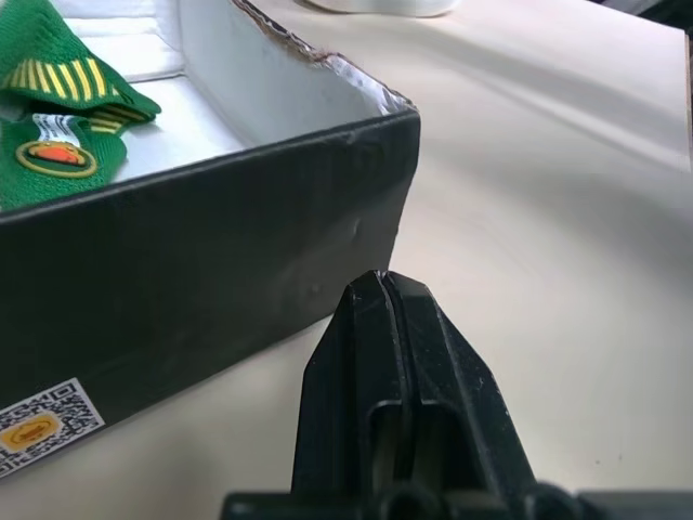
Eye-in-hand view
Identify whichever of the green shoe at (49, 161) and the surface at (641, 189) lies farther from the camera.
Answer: surface at (641, 189)
